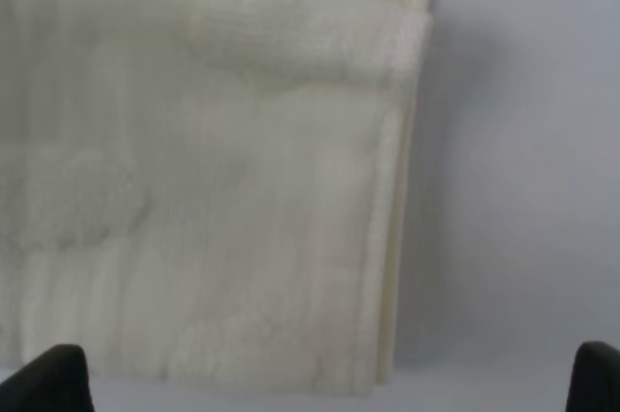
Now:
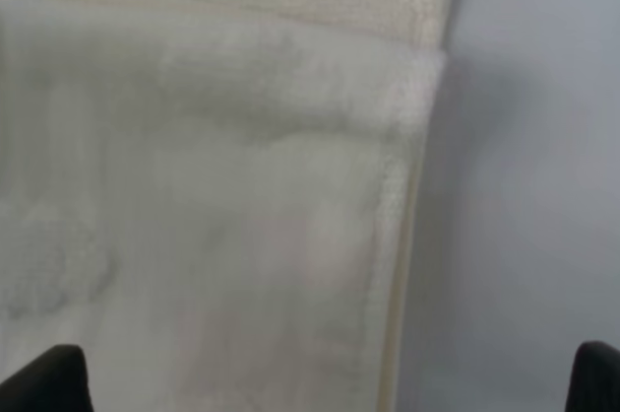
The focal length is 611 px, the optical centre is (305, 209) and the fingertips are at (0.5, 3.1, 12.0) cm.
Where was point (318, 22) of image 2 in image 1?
out of view
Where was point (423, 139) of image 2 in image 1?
[414, 89]
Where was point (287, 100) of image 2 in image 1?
[296, 53]
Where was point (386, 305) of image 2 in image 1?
[385, 236]
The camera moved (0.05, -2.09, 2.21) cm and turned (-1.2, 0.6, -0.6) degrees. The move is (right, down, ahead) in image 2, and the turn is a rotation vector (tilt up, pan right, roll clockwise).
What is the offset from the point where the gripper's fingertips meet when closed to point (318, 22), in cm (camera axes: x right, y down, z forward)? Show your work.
In image 1: out of view, so can't triangulate
Depth ≈ 14.6 cm
Right of the camera = (x − centre x) × depth / focal length = (318 − 305) × 14.6 / 611 = 0.3 cm
Down from the camera = (y − centre y) × depth / focal length = (22 − 209) × 14.6 / 611 = -4.5 cm
From the fingertips = (right, down, depth) − fingertips = (0.3, -4.5, 14.6) − (0.5, 3.1, 12.0) = (-0.2, -7.6, 2.6) cm
Would closing now pinch that exact spot? no
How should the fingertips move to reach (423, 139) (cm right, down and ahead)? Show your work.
In image 1: (414, 89)
Lens distortion: small
Without the rotation = (414, 89) rotated by (1.2, -0.6, 0.6) degrees = (409, 77)
Disparity in y = 77 − 139 = -62 px
Pixels from centre = 77 − 209 = -132 px
Depth = (focal length × move down − pixels from centre × move ahead) / disparity = (611 × (-2.09) − (-132) × 2.21) / (-62) = (-1276.99 − (-291.72)) / (-62) = -985.27 / (-62) = 15.9 cm
Right of the camera = (x − centre x) × depth / focal length = (423 − 305) × 15.9 / 611 = 3.1 cm
Down from the camera = (y − centre y) × depth / focal length = (139 − 209) × 15.9 / 611 = -1.8 cm
From the fingertips = (right, down, depth) − fingertips = (3.1, -1.8, 15.9) − (0.5, 3.1, 12.0) = (2.6, -4.9, 3.9) cm
Would closing now pinch that exact spot? no
